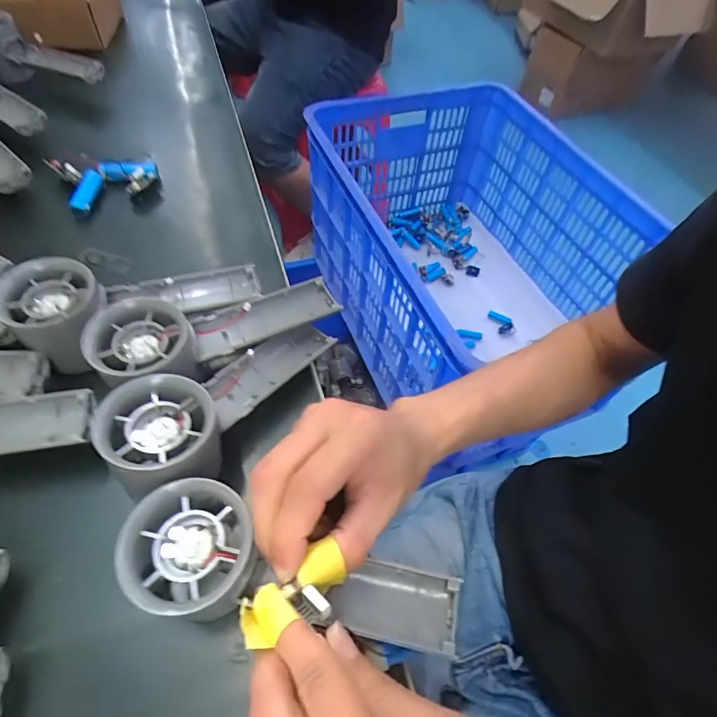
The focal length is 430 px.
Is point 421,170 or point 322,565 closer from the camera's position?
point 322,565

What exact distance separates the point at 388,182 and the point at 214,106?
0.49 metres

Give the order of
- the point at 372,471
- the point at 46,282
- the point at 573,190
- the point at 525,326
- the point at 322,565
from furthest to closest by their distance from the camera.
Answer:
the point at 525,326 → the point at 573,190 → the point at 46,282 → the point at 372,471 → the point at 322,565

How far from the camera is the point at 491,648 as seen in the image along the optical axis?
0.35 m

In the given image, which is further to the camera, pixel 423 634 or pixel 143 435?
pixel 143 435

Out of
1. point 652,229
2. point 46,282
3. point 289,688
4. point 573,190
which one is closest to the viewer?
point 289,688

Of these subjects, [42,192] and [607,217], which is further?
[607,217]

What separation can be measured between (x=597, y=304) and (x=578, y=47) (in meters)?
1.68

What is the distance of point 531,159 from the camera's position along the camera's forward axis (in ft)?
2.61

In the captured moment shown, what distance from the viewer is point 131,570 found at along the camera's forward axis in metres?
0.19

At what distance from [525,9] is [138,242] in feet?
8.52

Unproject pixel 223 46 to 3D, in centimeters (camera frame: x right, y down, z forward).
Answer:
(-38.7, -89.6, 124.3)

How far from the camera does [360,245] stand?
66.1 centimetres

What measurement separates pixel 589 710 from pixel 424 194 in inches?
34.87

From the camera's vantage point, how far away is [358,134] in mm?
792

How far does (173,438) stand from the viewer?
23.2cm

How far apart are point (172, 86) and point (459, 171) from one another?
22.75 inches

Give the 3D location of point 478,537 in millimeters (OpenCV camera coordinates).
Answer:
(106, 157, 382)

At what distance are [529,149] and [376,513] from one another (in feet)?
2.62

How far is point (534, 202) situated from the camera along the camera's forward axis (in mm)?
808

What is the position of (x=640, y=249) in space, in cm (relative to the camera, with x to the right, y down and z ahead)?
(42.0, -16.3, 64.5)

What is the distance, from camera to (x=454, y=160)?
0.91m

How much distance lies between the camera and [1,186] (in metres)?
0.36
